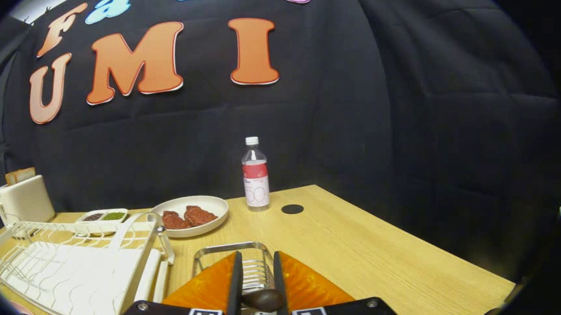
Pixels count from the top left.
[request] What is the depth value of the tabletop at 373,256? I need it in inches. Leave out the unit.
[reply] 10.7
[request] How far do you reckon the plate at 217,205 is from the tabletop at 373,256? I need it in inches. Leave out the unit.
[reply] 14.9
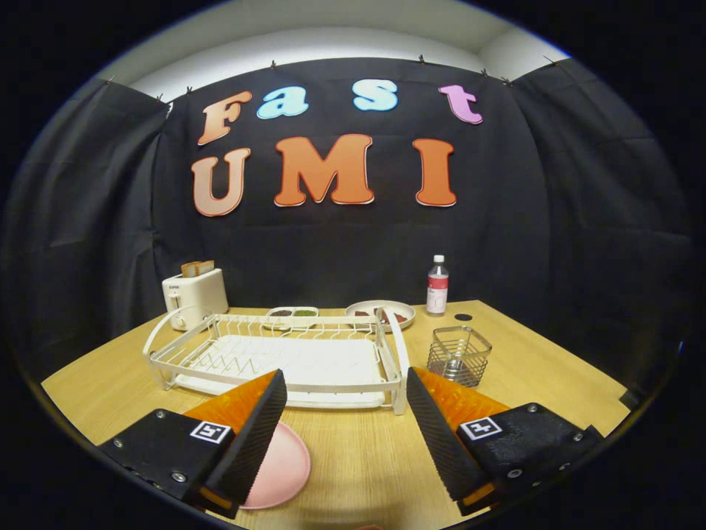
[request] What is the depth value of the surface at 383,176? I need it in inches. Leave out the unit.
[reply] 30.9
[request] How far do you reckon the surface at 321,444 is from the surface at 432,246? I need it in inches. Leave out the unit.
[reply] 29.7
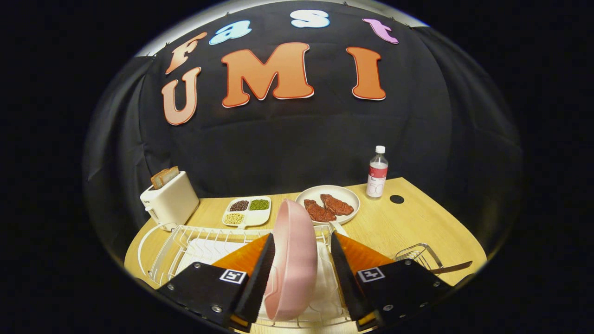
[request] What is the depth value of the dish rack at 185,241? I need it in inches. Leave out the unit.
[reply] 11.3
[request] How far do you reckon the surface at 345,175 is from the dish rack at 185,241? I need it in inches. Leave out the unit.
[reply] 25.3
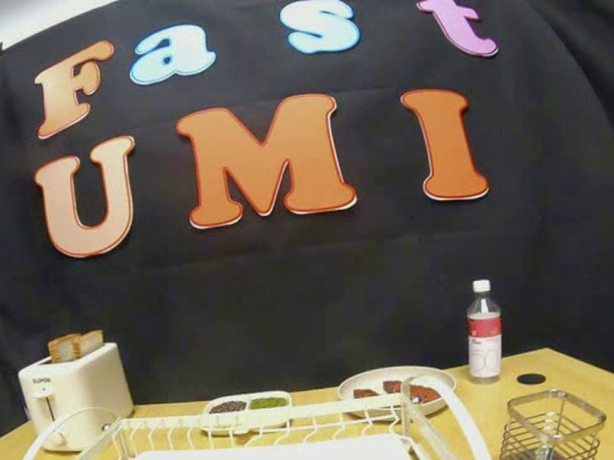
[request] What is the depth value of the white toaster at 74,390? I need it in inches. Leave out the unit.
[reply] 17.9
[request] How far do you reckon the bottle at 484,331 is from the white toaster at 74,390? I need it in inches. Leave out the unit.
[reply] 26.2
